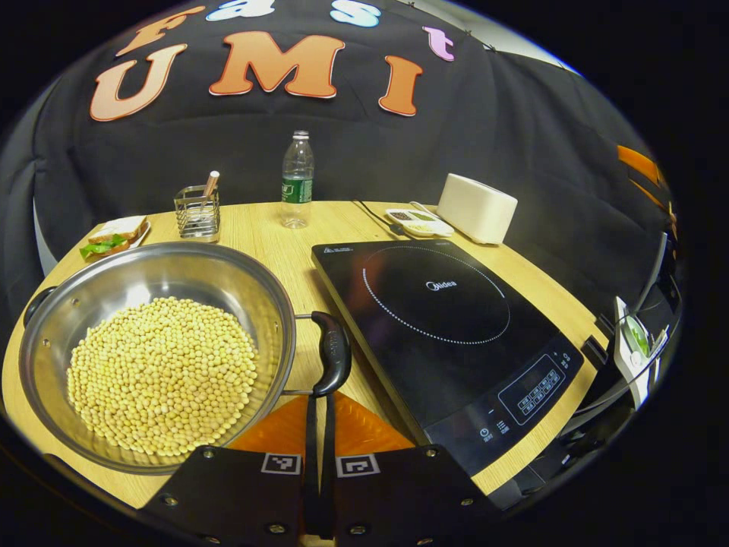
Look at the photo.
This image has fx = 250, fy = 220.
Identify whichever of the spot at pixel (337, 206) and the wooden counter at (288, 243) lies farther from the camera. the spot at pixel (337, 206)
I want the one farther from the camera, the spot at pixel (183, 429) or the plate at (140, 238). the plate at (140, 238)
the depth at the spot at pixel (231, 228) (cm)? 44.8 centimetres
